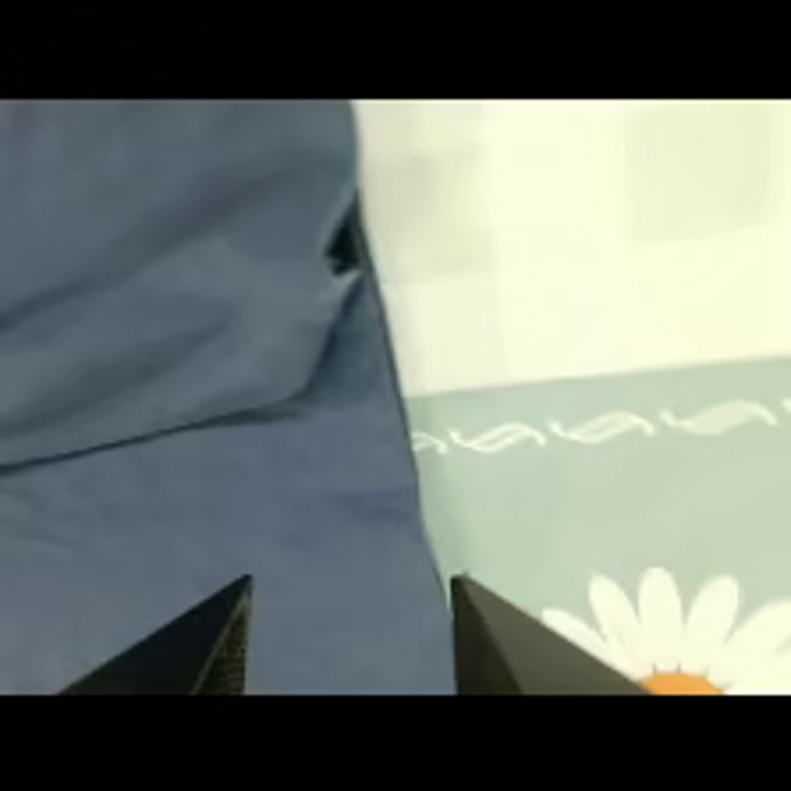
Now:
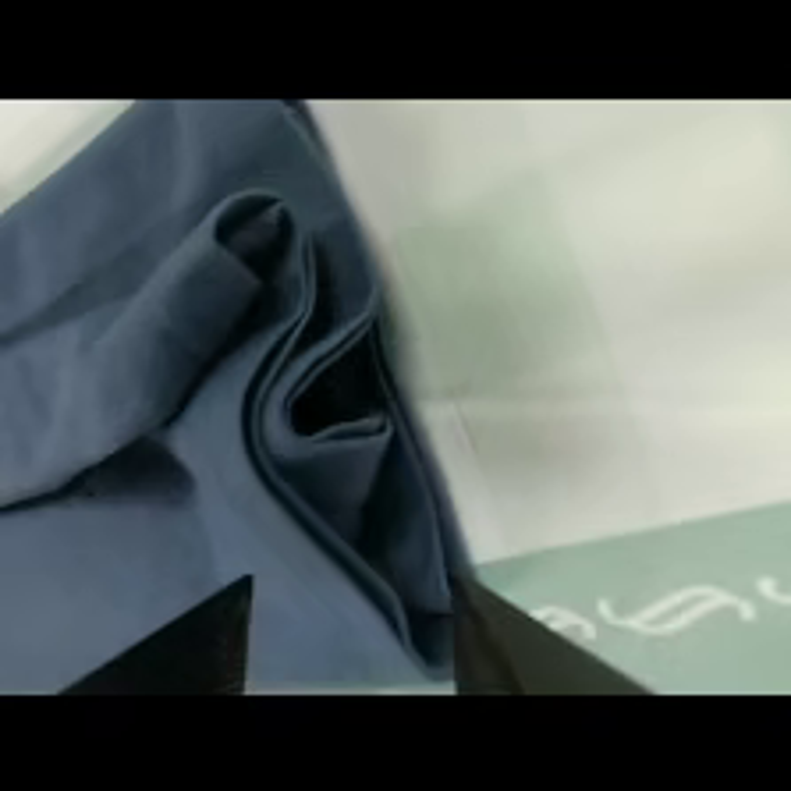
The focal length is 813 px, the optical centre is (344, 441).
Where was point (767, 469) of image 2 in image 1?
[569, 347]
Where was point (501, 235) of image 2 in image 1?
[437, 173]
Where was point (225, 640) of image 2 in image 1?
on the gripper
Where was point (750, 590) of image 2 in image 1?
[544, 421]
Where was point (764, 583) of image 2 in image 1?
[553, 417]
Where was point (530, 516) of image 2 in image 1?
[418, 365]
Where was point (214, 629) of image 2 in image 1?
on the gripper
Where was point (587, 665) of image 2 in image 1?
on the gripper
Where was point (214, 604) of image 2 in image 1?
on the gripper
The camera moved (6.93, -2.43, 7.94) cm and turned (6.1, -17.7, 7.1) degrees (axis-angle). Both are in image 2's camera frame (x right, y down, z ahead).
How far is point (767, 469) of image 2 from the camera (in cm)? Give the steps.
Match in image 1: (569, 347)
Lens distortion: small
Without the rotation = (569, 347) rotated by (-6.1, 17.7, -7.1) degrees = (860, 379)
Parallax in x = 860 - 767 = 93 px
Pixels from centre = 860 - 344 = 516 px
Depth = (focal length × move right - pixels from centre × move ahead) / parallax = (813 × 6.93 - 516 × 7.94) / 93 = (5634.09 - 4097.04) / 93 = 1537.05 / 93 = 16.5 cm
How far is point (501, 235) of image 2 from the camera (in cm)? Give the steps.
Match in image 1: (437, 173)
Lens distortion: small
Without the rotation = (437, 173) rotated by (-6.1, 17.7, -7.1) degrees = (670, 223)
Parallax in x = 670 - 501 = 169 px
Pixels from centre = 670 - 344 = 326 px
Depth = (focal length × move right - pixels from centre × move ahead) / parallax = (813 × 6.93 - 326 × 7.94) / 169 = (5634.09 - 2588.44) / 169 = 3045.65 / 169 = 18.0 cm
